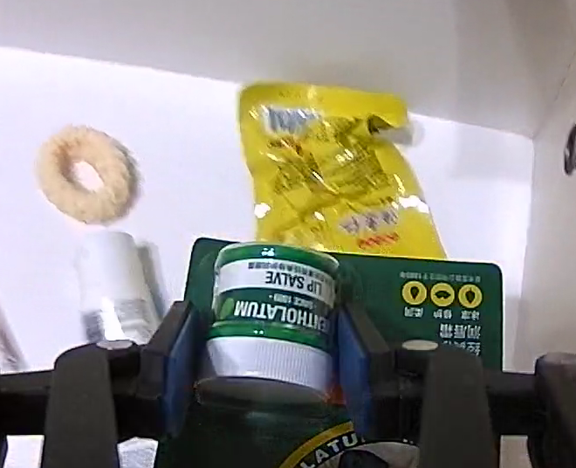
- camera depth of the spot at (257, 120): 0.294 metres.
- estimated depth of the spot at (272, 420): 0.148 metres.
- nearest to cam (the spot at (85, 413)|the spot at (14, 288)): The spot at (85, 413).
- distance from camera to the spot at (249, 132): 0.293 metres.
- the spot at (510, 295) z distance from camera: 0.274 metres.
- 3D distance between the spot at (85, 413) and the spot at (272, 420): 0.070 metres.
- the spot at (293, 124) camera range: 0.292 metres.
